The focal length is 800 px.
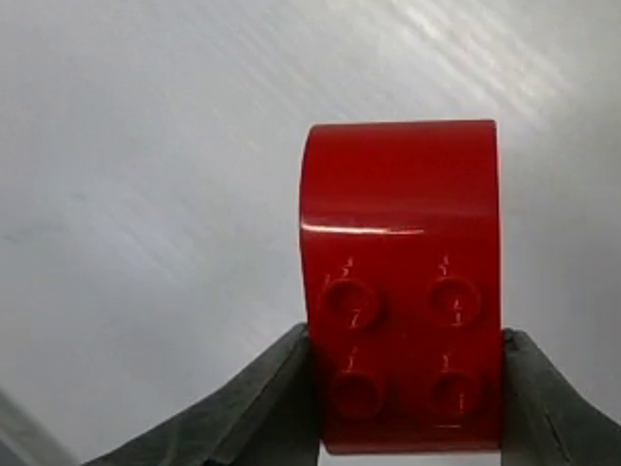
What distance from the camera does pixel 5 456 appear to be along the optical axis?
36.6 cm

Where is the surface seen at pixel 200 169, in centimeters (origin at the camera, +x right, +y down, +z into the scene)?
(-4.1, -2.4, 32.2)

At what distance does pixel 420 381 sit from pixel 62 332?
247 millimetres

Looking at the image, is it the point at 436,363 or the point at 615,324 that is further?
the point at 615,324

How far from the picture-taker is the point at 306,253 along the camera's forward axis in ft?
0.43

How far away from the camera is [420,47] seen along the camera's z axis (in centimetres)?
29.1

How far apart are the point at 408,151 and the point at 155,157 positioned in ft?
0.69

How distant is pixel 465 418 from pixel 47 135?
0.833ft

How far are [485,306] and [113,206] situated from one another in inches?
9.16

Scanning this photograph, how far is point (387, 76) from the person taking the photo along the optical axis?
0.970 feet

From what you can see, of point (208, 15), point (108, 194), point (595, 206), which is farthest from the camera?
point (108, 194)

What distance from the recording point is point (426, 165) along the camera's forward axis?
130mm

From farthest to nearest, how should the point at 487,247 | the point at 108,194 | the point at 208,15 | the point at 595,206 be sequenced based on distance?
the point at 108,194 → the point at 208,15 → the point at 595,206 → the point at 487,247

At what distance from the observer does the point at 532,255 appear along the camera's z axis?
0.29m

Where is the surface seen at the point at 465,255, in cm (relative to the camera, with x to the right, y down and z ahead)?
(2.5, 0.4, 12.7)

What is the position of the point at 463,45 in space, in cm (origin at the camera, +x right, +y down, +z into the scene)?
(5.5, -6.8, 28.6)

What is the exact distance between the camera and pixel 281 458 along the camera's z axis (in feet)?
0.36

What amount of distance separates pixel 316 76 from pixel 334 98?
11 millimetres

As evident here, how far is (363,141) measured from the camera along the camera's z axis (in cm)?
13.5

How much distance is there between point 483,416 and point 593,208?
6.62 inches

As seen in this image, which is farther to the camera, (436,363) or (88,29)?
(88,29)

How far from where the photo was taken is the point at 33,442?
1.181ft

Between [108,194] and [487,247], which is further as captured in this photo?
[108,194]
